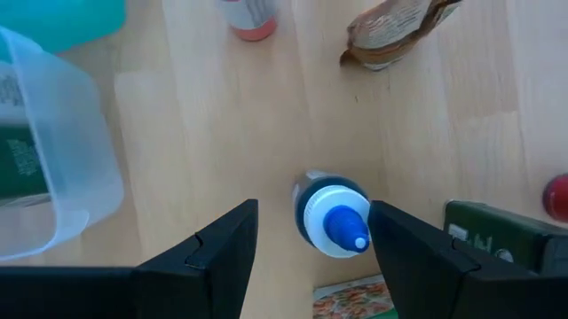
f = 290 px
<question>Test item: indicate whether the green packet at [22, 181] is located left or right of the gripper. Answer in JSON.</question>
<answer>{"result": "left"}</answer>
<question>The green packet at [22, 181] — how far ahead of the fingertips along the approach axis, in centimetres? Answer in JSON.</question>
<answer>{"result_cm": 3.8}</answer>
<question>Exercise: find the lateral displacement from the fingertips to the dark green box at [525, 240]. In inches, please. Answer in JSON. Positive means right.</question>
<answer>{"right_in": 3.8}</answer>
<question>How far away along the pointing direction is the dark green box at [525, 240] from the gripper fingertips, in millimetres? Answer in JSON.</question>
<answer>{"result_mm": 12}</answer>
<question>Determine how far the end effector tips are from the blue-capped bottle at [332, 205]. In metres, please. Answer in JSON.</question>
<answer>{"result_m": 0.008}</answer>
